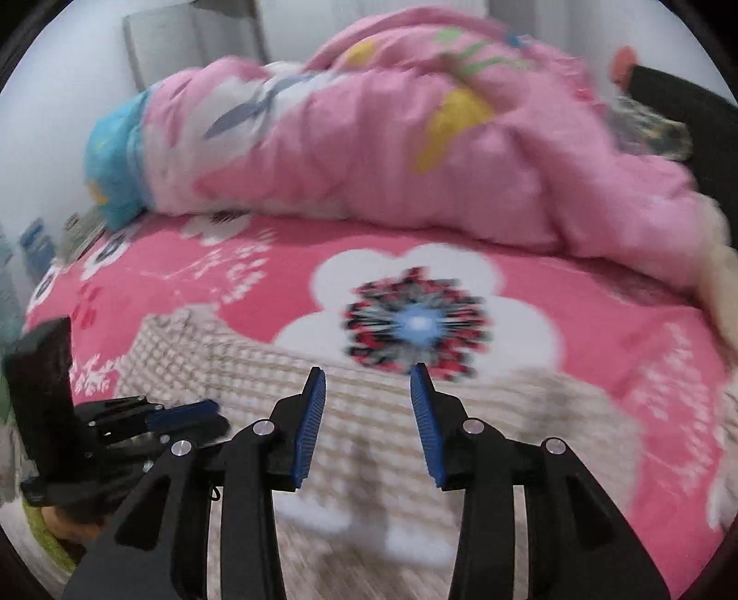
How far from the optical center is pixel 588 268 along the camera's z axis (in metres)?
0.260

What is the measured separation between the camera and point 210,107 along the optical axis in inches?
10.86

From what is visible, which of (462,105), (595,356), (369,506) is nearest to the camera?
(369,506)

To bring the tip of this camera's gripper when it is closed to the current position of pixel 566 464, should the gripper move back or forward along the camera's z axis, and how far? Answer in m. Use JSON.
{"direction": "back", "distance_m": 0.074}

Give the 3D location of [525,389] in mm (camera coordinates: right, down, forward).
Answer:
(105, 55, 161)

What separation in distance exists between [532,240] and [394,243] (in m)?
0.163

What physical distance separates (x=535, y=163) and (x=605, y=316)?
0.176m

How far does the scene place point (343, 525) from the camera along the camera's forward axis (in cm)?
12.0

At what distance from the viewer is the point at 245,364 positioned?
203 mm

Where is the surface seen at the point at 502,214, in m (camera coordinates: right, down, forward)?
(0.147, -0.098, 0.272)

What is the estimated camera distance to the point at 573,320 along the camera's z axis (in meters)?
0.224

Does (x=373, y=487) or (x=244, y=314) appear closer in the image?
(x=373, y=487)

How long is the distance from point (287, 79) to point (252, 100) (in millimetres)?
70

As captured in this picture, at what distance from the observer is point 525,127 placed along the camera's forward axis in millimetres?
216

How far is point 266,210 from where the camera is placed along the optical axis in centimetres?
40.6

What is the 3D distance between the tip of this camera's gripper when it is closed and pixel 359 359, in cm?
10.6

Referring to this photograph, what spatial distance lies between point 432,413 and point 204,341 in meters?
0.228

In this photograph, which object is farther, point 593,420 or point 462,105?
point 462,105

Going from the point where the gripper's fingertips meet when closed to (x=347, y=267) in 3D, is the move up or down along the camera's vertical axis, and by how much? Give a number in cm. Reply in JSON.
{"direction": "up", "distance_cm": 8.0}

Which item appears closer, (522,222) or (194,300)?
(522,222)

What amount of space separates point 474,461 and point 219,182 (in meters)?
0.439

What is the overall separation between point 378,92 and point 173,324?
13.26 inches

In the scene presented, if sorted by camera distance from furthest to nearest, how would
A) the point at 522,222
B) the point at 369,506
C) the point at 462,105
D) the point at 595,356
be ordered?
the point at 522,222
the point at 462,105
the point at 595,356
the point at 369,506

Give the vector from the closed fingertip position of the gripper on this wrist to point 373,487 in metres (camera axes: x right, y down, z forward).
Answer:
(0.003, 0.064, 0.005)

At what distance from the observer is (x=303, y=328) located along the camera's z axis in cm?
26.5

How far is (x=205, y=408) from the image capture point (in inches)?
6.80

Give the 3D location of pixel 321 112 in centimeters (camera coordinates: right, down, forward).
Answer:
(-5.2, -22.6, 27.5)
